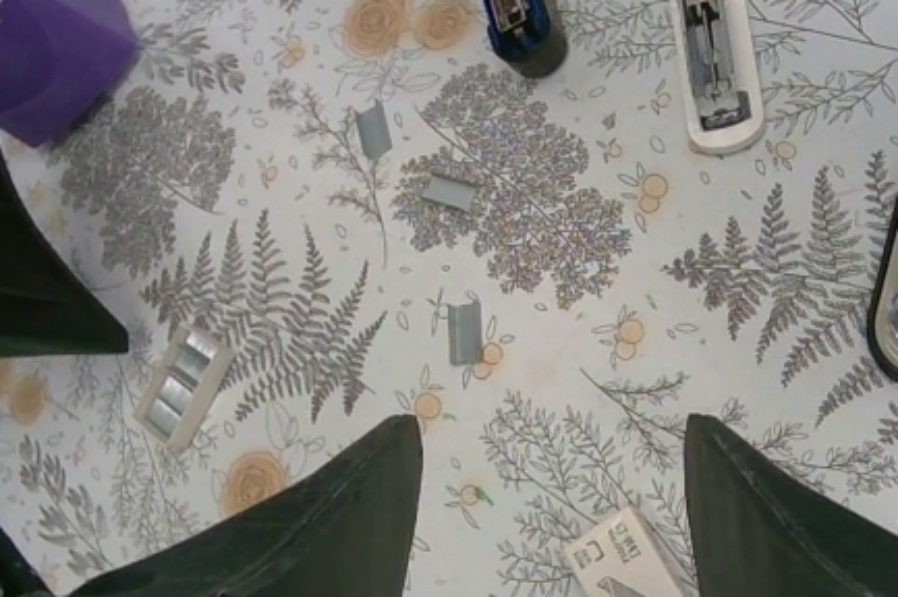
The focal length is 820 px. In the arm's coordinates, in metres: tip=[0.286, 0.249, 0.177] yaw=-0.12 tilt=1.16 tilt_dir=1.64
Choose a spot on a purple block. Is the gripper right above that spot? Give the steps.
Purple block: pixel (63, 46)
Spot straight below the gripper: (731, 488)
Offset right in the picture ≈ -0.343 m
Offset up in the picture ≈ 0.241 m
Picture right, in the arm's axes = (cos(yaw), sin(yaw)) = (cos(-0.12), sin(-0.12)) = (0.993, -0.120)
Picture up, in the arm's axes = (-sin(yaw), cos(yaw)) = (0.120, 0.993)
Move = offset right * picture right + offset up * picture up = -0.343 * (0.993, -0.120) + 0.241 * (0.120, 0.993) = (-0.312, 0.280) m
Goal = tip + move = (0.286, 0.249) + (-0.312, 0.280) = (-0.026, 0.529) m
Distance to move = sqrt((-0.312)^2 + 0.280^2) = 0.419 m
Lined up (within 0.02 m)? 0.419 >= 0.02, so no
